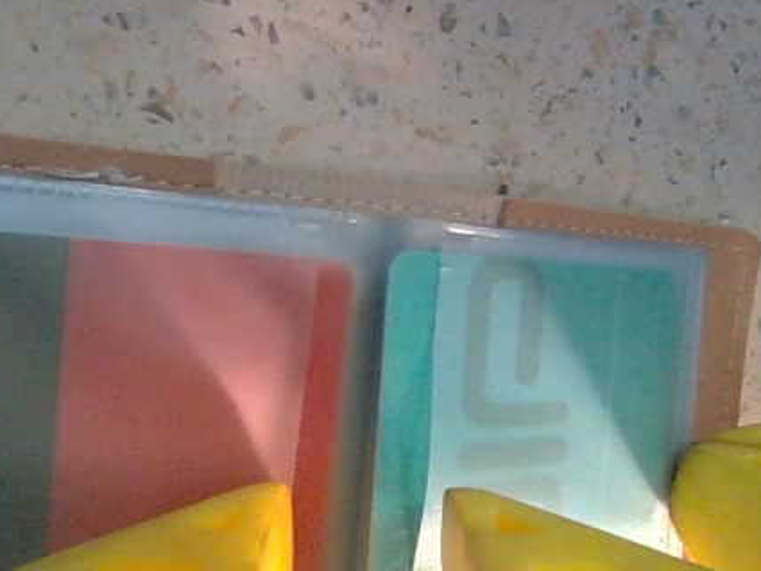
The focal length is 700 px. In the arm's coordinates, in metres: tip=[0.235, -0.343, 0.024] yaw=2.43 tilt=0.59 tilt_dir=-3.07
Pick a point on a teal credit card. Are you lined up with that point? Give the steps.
Teal credit card: pixel (538, 376)
Spot straight below the gripper: (335, 497)
Error right in the picture ≈ 0.034 m
Error up in the picture ≈ 0.015 m
Picture right, in the arm's axes = (cos(yaw), sin(yaw)) = (cos(2.43), sin(2.43)) = (-0.757, 0.653)
Picture up, in the arm's axes = (-sin(yaw), cos(yaw)) = (-0.653, -0.757)
Move = error right × picture right + error up × picture up = 0.034 × (-0.757, 0.653) + 0.015 × (-0.653, -0.757) = (-0.036, 0.011) m
Goal = tip + move = (0.235, -0.343) + (-0.036, 0.011) = (0.199, -0.332) m
Length of the move = √((-0.036)² + 0.011²) = 0.038 m
Lined up (within 0.02 m)? 0.038 ≥ 0.02, so no
